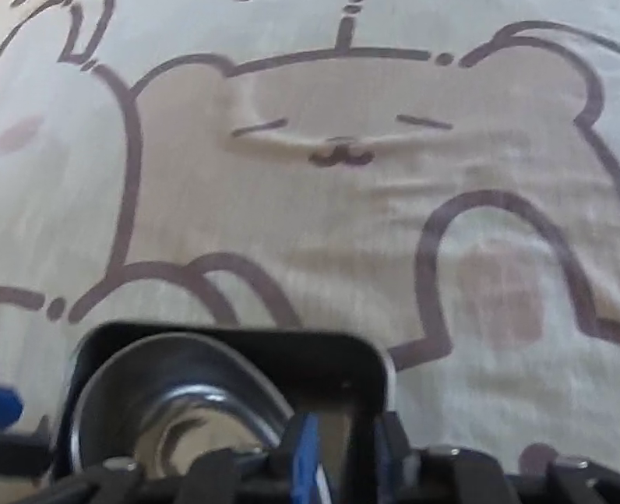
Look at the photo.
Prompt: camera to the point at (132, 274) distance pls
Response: Depth: 32 cm.

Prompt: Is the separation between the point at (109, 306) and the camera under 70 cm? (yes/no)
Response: yes

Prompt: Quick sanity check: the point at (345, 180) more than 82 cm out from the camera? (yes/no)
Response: no

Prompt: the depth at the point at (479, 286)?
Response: 28 cm.

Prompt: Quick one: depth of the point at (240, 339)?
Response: That's 21 cm.

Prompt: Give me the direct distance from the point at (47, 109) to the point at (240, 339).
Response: Close to 32 cm.

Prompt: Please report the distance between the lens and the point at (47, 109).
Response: 42 cm from the camera.

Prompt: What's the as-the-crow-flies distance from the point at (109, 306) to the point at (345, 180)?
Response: Looks like 15 cm.

